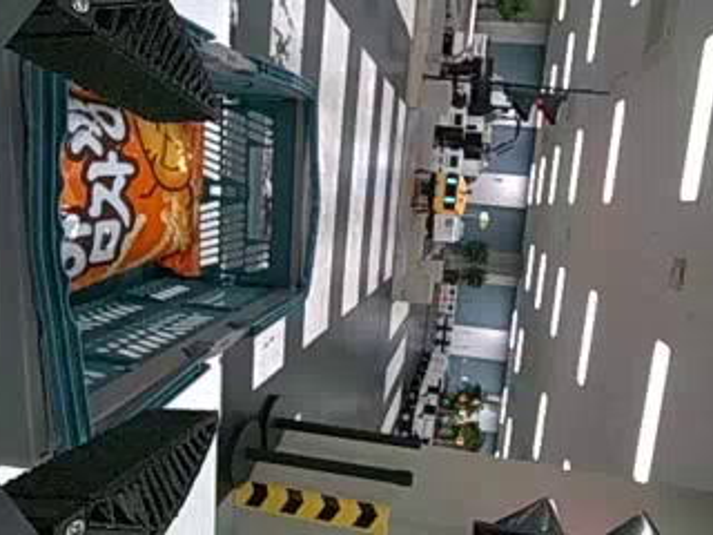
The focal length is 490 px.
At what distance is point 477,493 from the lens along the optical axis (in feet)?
8.450

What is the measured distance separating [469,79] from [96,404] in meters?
8.731

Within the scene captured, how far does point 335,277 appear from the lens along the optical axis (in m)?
3.874

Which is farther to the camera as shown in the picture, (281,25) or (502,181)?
(502,181)

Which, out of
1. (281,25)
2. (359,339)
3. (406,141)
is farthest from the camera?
(406,141)

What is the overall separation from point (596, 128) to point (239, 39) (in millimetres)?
6293

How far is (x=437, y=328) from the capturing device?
45.000 ft

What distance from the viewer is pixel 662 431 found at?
11.606 feet

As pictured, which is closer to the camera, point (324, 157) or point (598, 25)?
point (324, 157)

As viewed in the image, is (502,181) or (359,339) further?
(502,181)

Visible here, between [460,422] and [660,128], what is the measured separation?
24.997 ft

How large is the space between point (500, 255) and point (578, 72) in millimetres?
5542

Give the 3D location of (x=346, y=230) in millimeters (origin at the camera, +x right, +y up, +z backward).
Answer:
(-72, 304, -4002)

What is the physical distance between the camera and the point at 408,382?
9.937 meters

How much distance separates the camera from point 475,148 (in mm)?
9044

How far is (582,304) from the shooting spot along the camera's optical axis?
6.435 m

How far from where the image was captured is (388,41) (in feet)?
15.498

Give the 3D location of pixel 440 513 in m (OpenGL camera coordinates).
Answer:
(0.422, -1.239, -2.393)

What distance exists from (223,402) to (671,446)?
10.542 feet

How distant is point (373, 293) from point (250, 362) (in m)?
2.942

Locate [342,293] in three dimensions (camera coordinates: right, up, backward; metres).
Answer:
(-0.112, -0.216, -4.128)

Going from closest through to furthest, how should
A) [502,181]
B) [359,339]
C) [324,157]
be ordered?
[324,157] < [359,339] < [502,181]

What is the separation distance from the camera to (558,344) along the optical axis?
25.399ft
